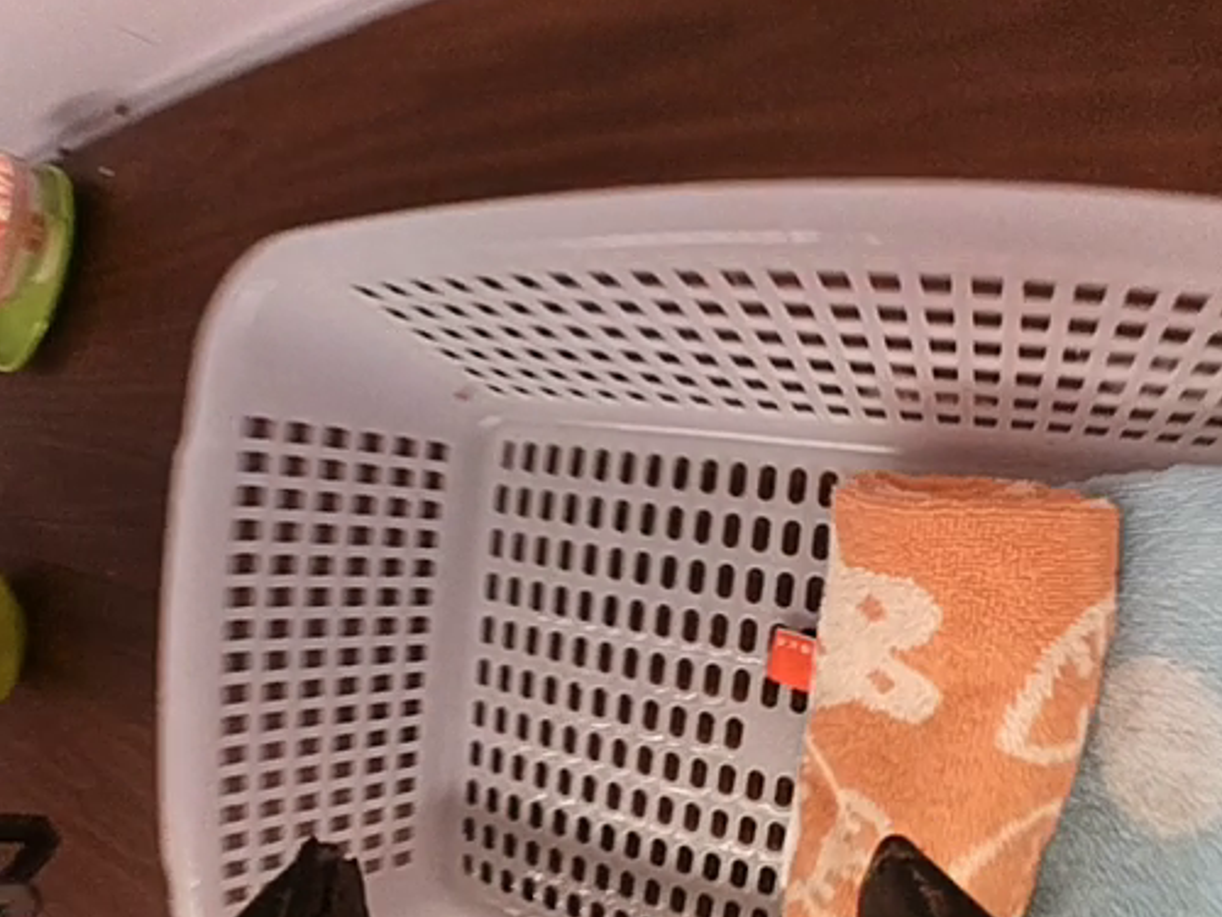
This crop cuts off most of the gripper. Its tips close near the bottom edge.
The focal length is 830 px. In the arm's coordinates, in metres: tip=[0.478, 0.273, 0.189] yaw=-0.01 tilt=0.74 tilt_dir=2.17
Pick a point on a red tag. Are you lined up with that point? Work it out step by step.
Red tag: pixel (790, 663)
Spot straight below the gripper: (821, 734)
Error right in the picture ≈ -0.018 m
Error up in the picture ≈ 0.014 m
Picture right, in the arm's axes = (cos(yaw), sin(yaw)) = (cos(-0.01), sin(-0.01)) = (1.000, -0.010)
Picture up, in the arm's axes = (-sin(yaw), cos(yaw)) = (0.010, 1.000)
Move = error right × picture right + error up × picture up = -0.018 × (1.000, -0.010) + 0.014 × (0.010, 1.000) = (-0.018, 0.014) m
Target = tip + move = (0.478, 0.273) + (-0.018, 0.014) = (0.460, 0.287) m
Distance to move = √((-0.018)² + 0.014²) = 0.023 m
Lined up (within 0.02 m)? 0.023 ≥ 0.02, so no
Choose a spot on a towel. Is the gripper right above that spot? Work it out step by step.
Towel: pixel (969, 585)
Spot straight below the gripper: (821, 734)
Error right in the picture ≈ 0.040 m
Error up in the picture ≈ 0.035 m
Picture right, in the arm's axes = (cos(yaw), sin(yaw)) = (cos(-0.01), sin(-0.01)) = (1.000, -0.010)
Picture up, in the arm's axes = (-sin(yaw), cos(yaw)) = (0.010, 1.000)
Move = error right × picture right + error up × picture up = 0.040 × (1.000, -0.010) + 0.035 × (0.010, 1.000) = (0.040, 0.035) m
Target = tip + move = (0.478, 0.273) + (0.040, 0.035) = (0.518, 0.308) m
Distance to move = √(0.040² + 0.035²) = 0.053 m
Lined up (within 0.02 m)? 0.053 ≥ 0.02, so no
